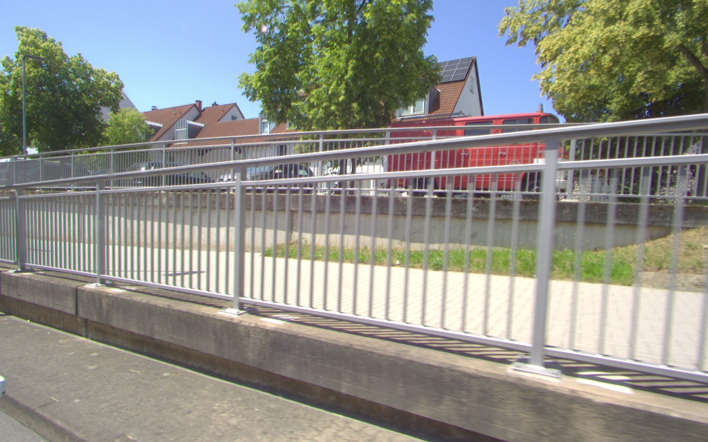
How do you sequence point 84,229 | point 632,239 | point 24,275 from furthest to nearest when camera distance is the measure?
point 632,239
point 24,275
point 84,229

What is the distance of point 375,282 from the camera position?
528cm

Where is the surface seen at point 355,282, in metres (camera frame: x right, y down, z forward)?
(0.03, 0.81, 5.21)

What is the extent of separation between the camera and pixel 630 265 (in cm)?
576

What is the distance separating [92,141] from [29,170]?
533cm

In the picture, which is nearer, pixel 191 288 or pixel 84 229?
pixel 191 288

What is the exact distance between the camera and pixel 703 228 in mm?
6057

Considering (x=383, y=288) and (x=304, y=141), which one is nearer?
(x=383, y=288)

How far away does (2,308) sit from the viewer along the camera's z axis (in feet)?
20.2

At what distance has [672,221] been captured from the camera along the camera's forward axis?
20.5 ft

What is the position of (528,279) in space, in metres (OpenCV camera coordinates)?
(2.42, 0.79, 5.37)

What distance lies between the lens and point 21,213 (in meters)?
5.82

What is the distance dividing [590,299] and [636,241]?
3115 mm

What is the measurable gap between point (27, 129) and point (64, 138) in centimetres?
160

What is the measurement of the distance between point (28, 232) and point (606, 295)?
25.9 ft

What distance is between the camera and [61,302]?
478 cm

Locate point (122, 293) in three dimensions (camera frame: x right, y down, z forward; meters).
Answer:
(-2.50, 0.76, 4.11)

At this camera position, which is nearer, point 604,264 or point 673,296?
point 673,296

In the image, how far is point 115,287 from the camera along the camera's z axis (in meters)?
4.53

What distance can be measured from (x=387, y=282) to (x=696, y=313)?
3175mm

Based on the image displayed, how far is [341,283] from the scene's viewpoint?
5156 millimetres

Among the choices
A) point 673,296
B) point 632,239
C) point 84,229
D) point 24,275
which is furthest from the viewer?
point 632,239

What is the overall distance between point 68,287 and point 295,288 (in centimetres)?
284
